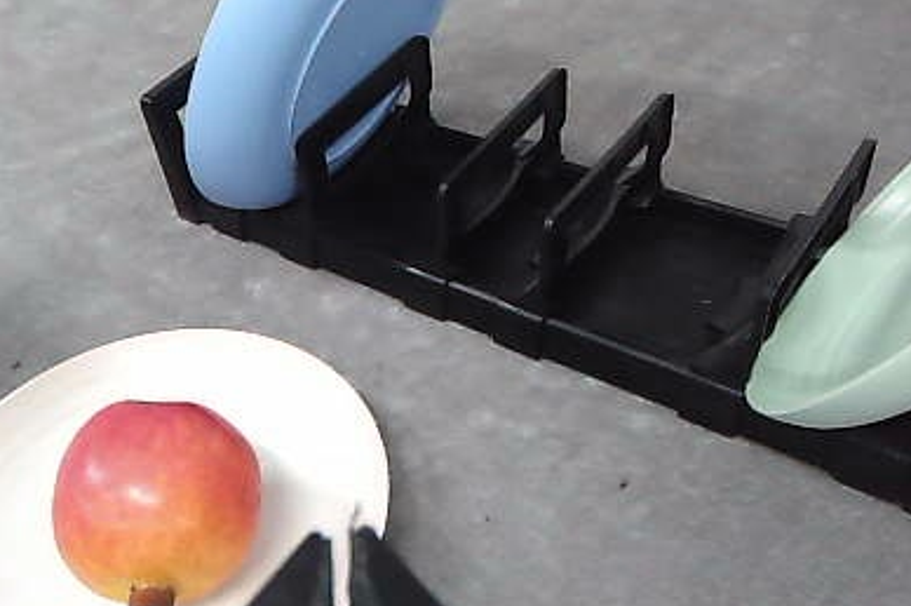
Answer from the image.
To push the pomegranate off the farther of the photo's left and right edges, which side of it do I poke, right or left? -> left
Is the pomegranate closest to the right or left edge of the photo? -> left
